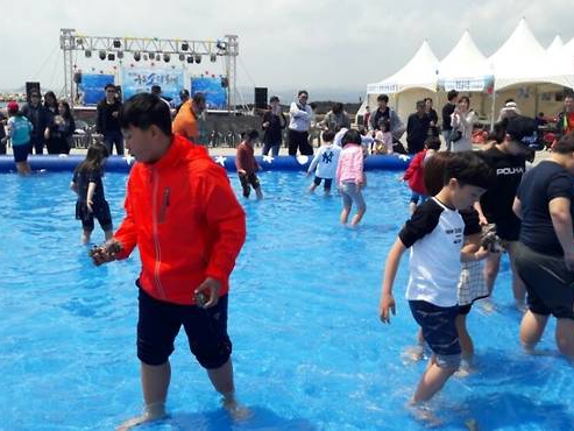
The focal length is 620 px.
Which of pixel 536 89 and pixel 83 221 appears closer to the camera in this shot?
pixel 83 221

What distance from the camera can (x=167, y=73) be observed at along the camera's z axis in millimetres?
28638

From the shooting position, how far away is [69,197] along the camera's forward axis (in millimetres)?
10441

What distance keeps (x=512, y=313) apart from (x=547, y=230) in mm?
1582

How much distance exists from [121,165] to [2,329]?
913 cm

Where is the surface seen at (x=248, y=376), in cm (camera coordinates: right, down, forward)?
(-25, 103, 398)

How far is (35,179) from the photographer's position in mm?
12333

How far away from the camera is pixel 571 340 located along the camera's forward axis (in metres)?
3.99

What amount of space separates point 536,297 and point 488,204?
39.6 inches

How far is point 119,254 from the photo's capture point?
3078 millimetres

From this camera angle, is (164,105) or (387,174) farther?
(387,174)

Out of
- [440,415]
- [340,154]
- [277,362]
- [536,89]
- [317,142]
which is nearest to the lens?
[440,415]

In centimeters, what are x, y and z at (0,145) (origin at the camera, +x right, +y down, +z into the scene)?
(-665, -164, 1429)

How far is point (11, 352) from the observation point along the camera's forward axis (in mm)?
4272

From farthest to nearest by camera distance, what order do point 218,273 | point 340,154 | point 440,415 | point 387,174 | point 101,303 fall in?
point 387,174
point 340,154
point 101,303
point 440,415
point 218,273

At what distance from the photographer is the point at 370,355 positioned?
430 cm

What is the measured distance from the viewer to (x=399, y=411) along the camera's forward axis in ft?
11.6

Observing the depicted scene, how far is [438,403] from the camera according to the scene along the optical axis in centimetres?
361

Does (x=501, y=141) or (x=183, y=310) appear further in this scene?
(x=501, y=141)

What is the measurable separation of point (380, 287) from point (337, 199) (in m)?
4.64

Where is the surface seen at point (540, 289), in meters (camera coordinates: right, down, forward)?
(1.55, 0.45, 3.87)

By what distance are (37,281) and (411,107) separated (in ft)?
88.5

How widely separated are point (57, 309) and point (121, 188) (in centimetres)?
700
